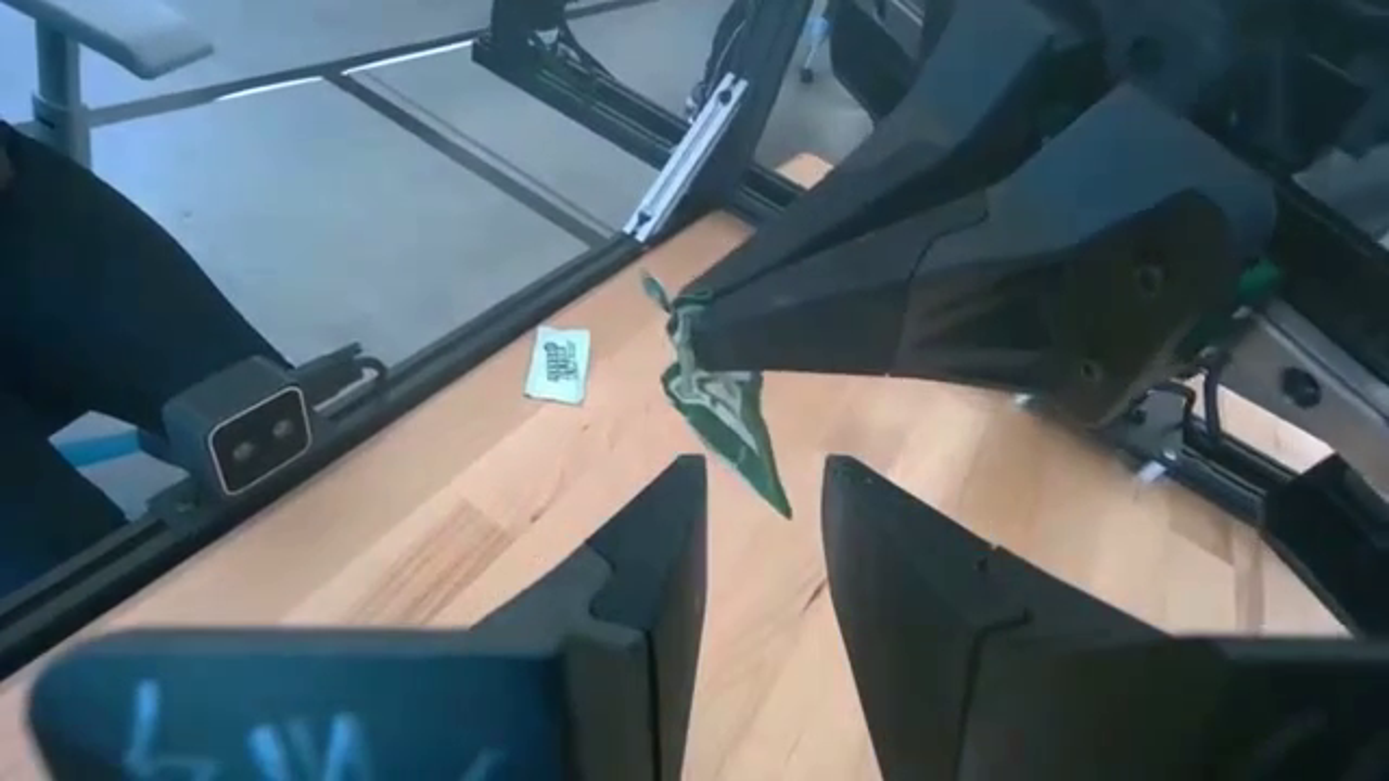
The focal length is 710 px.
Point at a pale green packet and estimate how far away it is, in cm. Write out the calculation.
Location: (728, 413)
Endpoints: (687, 420), (748, 372)
Apparent size = sqrt((748 - 687)^2 + (420 - 372)^2) = 78 px
Physical size ≈ 1.4 cm
Depth = focal length * physical size / apparent size = 710 * 1.4 / 78 = 12.7 cm
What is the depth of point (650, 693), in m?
0.06
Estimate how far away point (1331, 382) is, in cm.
10.7
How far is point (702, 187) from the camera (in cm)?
60.7
